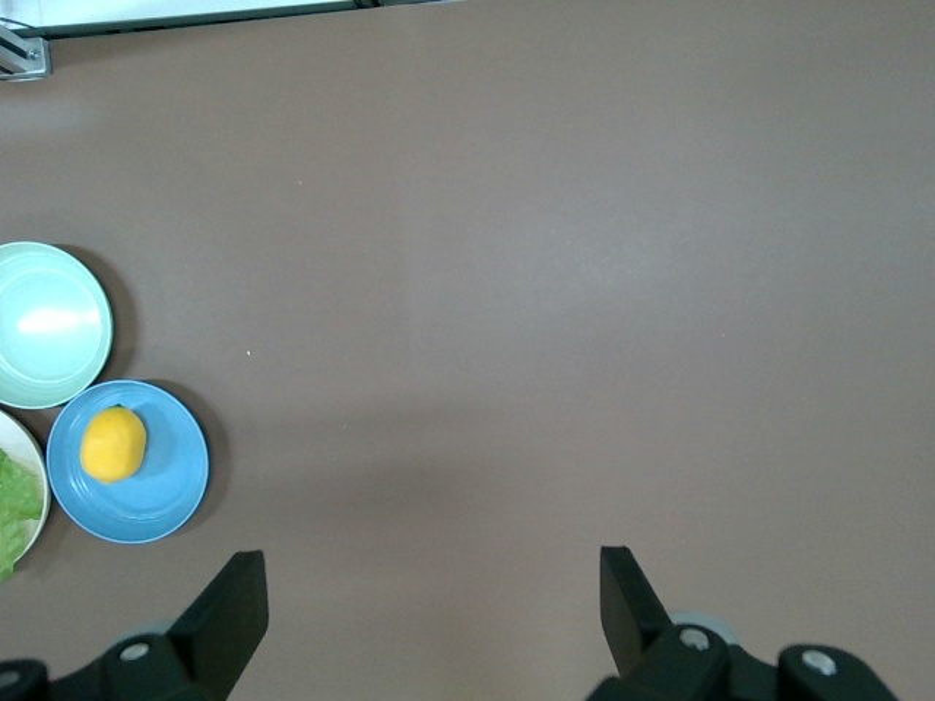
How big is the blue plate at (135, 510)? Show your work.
Real size ≈ 19.6 cm
Opposite edges: (127, 380), (127, 542)
Apparent size = 542 - 380 = 162 px
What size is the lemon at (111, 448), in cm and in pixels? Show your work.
Real size ≈ 8.6 cm
Opposite edges: (101, 481), (126, 408)
Apparent size = √((126 - 101)² + (481 - 408)²) = 77 px
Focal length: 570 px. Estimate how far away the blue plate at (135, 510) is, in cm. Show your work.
Distance from the camera = focal length × real size / apparent size = 570 × 19.6 / 162 = 69.0 cm
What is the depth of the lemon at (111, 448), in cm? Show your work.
Distance from the camera = focal length × real size / apparent size = 570 × 8.6 / 77 = 63.7 cm
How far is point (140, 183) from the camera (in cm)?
66.5
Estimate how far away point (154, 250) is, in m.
0.67
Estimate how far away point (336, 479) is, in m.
0.68
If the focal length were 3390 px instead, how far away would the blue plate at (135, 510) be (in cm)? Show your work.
Distance from the camera = focal length × real size / apparent size = 3390 × 19.6 / 162 = 410.1 cm
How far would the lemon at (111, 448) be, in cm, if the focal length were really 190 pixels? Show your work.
Distance from the camera = focal length × real size / apparent size = 190 × 8.6 / 77 = 21.2 cm
